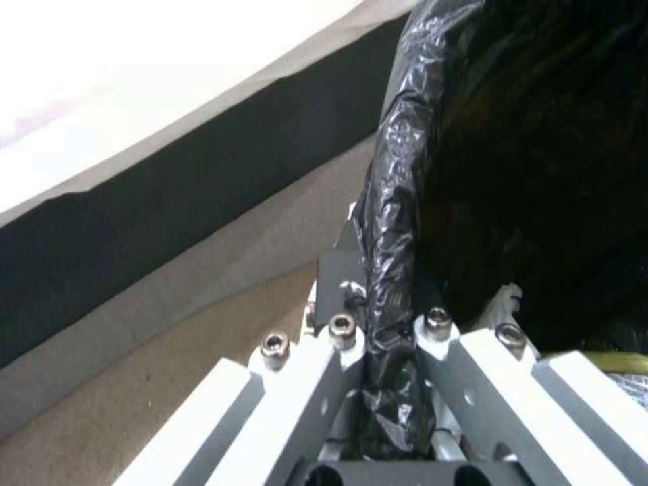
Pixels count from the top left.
(1) How big is the depth gap between the spot at pixel <265, 152> and the spot at pixel <142, 151>, in cm?
Solution: 10 centimeters.
